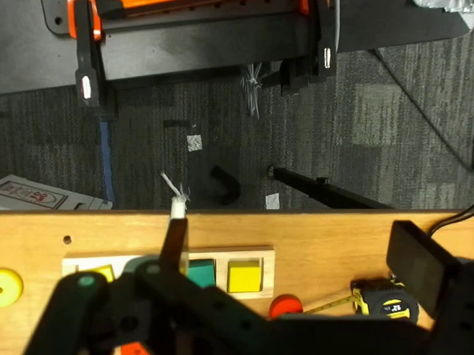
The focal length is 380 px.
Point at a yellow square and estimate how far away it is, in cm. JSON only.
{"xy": [244, 279], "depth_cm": 39.0}
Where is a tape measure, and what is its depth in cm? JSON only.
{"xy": [395, 303], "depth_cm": 40.1}
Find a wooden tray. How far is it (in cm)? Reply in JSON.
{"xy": [268, 278], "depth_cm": 39.8}
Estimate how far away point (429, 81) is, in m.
1.326
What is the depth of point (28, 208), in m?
0.995
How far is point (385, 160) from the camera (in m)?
1.353
